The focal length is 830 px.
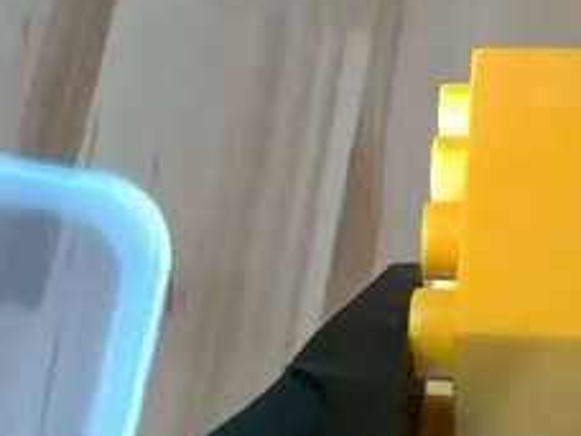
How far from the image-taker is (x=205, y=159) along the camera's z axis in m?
0.29

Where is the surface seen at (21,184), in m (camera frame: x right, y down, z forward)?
(-0.082, -0.011, 0.276)

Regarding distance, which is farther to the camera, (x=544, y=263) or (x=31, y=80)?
(x=31, y=80)

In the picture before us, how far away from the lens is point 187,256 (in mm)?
288

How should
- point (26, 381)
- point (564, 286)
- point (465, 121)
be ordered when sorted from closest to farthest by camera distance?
1. point (564, 286)
2. point (465, 121)
3. point (26, 381)

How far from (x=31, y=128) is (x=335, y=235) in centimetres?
10.6

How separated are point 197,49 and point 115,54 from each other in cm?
2.7

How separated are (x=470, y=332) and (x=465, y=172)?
0.03m

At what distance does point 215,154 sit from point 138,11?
54 millimetres

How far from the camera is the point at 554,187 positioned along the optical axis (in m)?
0.10

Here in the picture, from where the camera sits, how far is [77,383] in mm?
277

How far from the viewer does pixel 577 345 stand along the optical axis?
0.246 ft

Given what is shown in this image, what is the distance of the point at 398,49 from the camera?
0.31m

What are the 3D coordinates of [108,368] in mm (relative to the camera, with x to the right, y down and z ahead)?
(-56, 47, 279)

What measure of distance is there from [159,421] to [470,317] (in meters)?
0.22

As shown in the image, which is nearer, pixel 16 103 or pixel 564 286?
pixel 564 286

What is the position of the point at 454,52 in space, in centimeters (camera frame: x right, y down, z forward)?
(6.4, -6.4, 31.2)

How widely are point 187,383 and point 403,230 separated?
0.301ft

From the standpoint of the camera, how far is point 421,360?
84 millimetres

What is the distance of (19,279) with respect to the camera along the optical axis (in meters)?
0.28

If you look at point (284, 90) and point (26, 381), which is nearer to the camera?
point (26, 381)

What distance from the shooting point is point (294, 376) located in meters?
0.08

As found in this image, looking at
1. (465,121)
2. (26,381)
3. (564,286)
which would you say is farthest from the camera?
(26,381)
